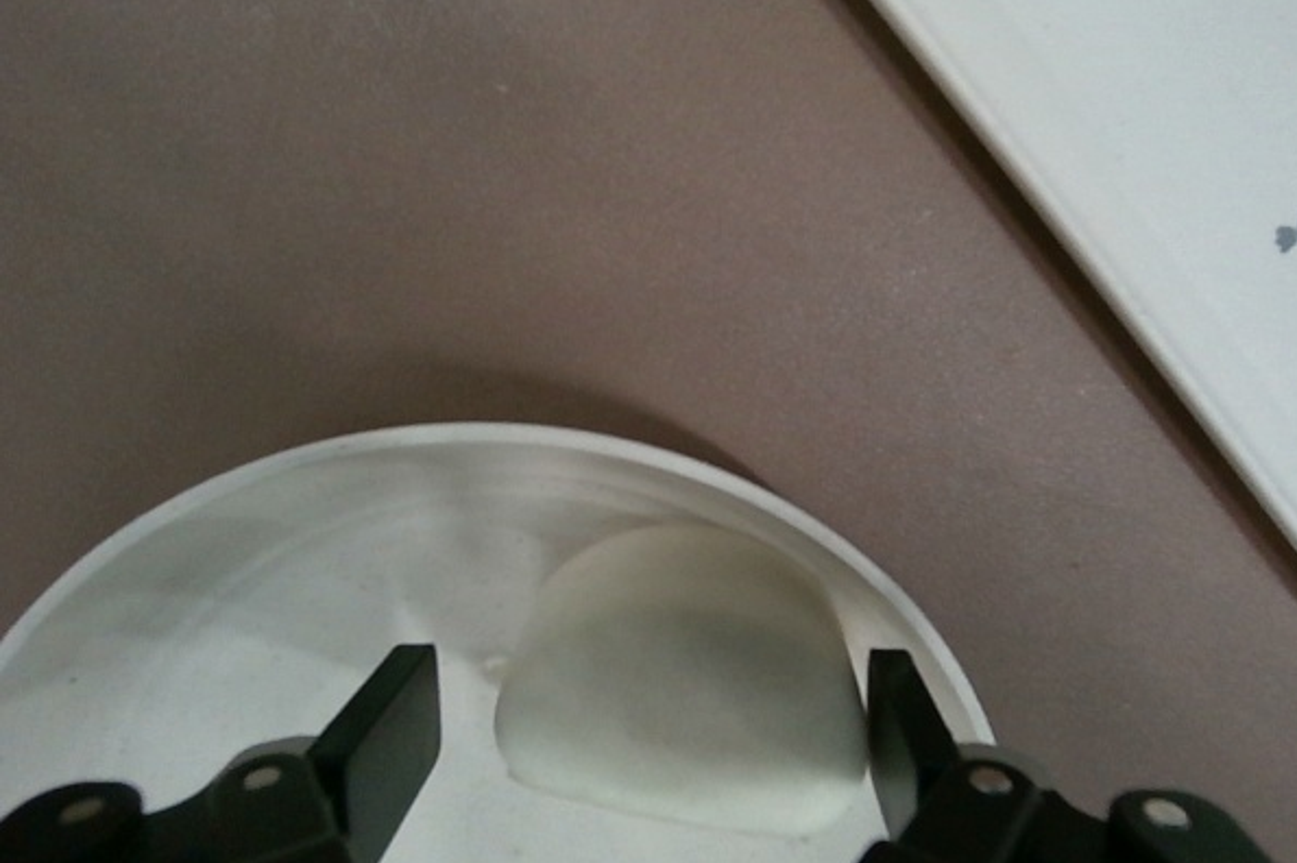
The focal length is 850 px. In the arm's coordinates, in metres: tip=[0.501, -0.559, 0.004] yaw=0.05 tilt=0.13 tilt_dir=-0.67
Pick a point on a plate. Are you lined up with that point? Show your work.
Plate: at (214, 630)
Going straight down, the gripper lands at: (651, 707)
Error right in the picture ≈ -0.079 m
Error up in the picture ≈ 0.022 m
Picture right, in the arm's axes = (cos(yaw), sin(yaw)) = (cos(0.05), sin(0.05)) = (0.999, 0.050)
Picture up, in the arm's axes = (-sin(yaw), cos(yaw)) = (-0.050, 0.999)
Move = error right × picture right + error up × picture up = -0.079 × (0.999, 0.050) + 0.022 × (-0.050, 0.999) = (-0.080, 0.018) m
New position = tip + move = (0.501, -0.559) + (-0.080, 0.018) = (0.421, -0.541) m
Distance to move = √((-0.080)² + 0.018²) = 0.082 m
Lined up (within 0.02 m)? 0.082 ≥ 0.02, so no
